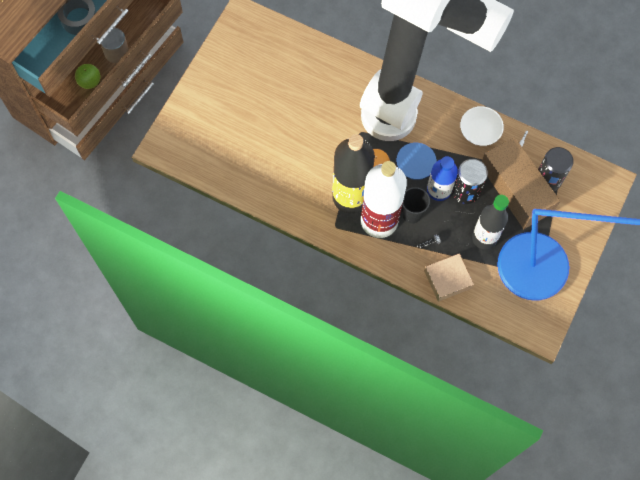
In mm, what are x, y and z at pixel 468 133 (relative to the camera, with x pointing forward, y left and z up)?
(2511, -360, 258)

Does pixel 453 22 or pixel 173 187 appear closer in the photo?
pixel 453 22

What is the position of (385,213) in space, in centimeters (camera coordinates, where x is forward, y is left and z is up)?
(227.4, -14.4, 5.8)

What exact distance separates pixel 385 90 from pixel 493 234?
1.342 feet

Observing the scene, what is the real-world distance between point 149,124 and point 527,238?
1.563 meters

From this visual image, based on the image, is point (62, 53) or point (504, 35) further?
point (504, 35)

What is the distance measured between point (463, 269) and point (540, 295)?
18.5 centimetres

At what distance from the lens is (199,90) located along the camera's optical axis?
255.2 centimetres

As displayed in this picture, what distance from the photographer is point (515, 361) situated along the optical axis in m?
3.229

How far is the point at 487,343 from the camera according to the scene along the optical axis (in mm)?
3247

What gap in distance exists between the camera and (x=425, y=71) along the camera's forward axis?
140.42 inches

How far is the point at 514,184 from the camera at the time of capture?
239.2cm

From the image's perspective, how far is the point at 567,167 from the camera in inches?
92.74

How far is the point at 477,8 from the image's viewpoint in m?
2.224

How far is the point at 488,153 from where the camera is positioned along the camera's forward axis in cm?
241.8

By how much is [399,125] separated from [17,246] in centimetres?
151.4

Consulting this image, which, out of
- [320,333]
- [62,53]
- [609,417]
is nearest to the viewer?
[320,333]
